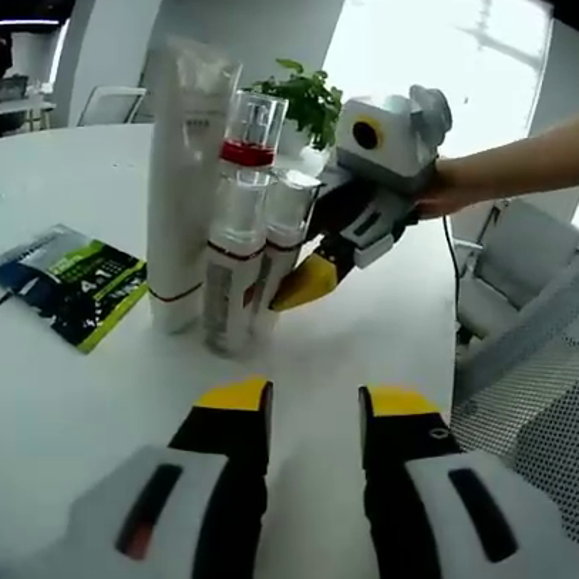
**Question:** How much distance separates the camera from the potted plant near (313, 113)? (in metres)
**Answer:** approx. 0.897 metres

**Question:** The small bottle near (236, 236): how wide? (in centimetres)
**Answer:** approx. 2.9 centimetres

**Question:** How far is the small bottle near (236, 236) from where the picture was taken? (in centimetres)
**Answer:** approx. 15.3 centimetres

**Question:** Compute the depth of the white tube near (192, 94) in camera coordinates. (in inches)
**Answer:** approx. 5.1 inches

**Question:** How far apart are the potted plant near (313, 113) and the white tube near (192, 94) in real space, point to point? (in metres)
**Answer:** approx. 0.850 metres

